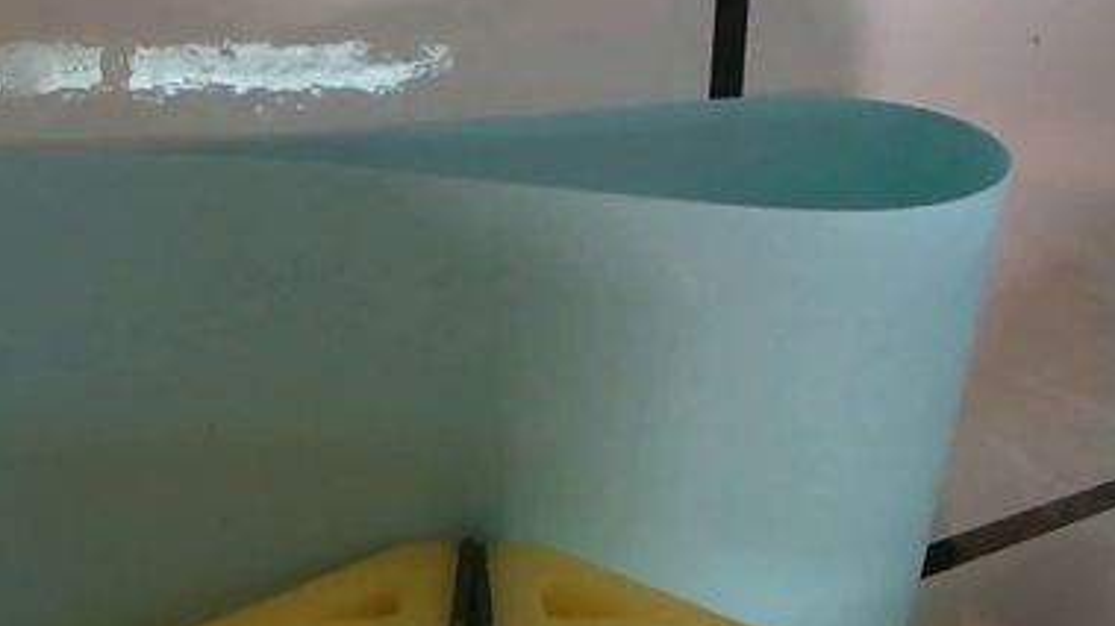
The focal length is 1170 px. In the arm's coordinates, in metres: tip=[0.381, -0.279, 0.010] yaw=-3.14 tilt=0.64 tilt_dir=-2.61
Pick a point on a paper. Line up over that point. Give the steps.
Paper: pixel (257, 342)
Going straight down, the gripper lands at: (459, 583)
Error right in the image ≈ -0.018 m
Error up in the image ≈ 0.023 m
Image right, in the arm's axes = (cos(yaw), sin(yaw)) = (cos(-3.14), sin(-3.14)) = (-1.000, -0.002)
Image up, in the arm's axes = (-sin(yaw), cos(yaw)) = (0.002, -1.000)
Move = error right × image right + error up × image up = -0.018 × (-1.000, -0.002) + 0.023 × (0.002, -1.000) = (0.018, -0.023) m
Target = tip + move = (0.381, -0.279) + (0.018, -0.023) = (0.399, -0.302) m
Length of the move = √(0.018² + (-0.023)²) = 0.029 m
Lined up before the move (within 0.02 m)? 0.029 ≥ 0.02, so no
